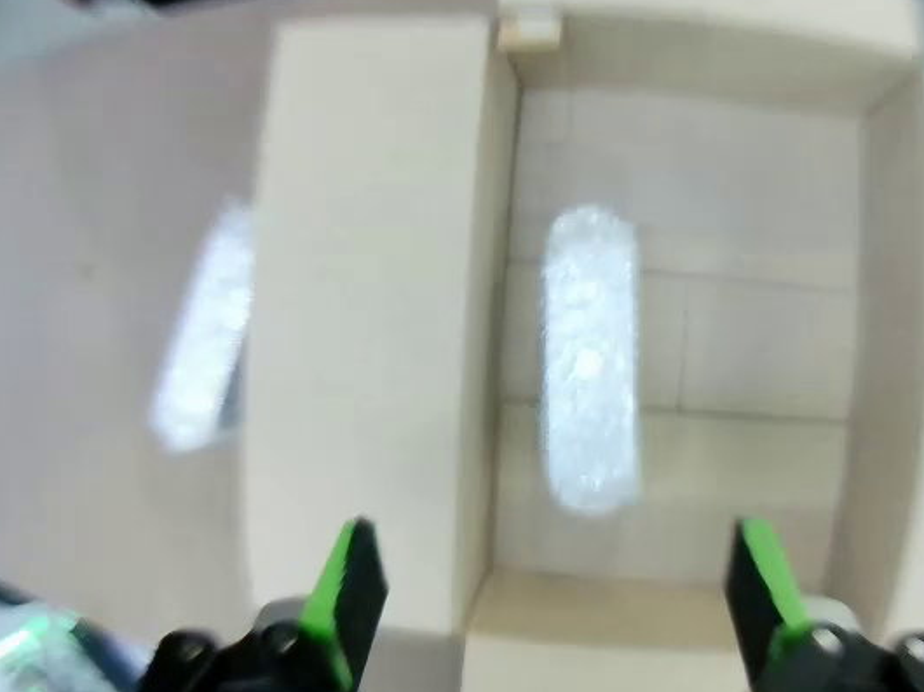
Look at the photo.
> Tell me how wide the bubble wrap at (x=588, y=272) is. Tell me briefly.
I'd estimate 4.9 centimeters.
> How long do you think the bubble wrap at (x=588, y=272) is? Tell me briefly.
Roughly 17.0 centimeters.
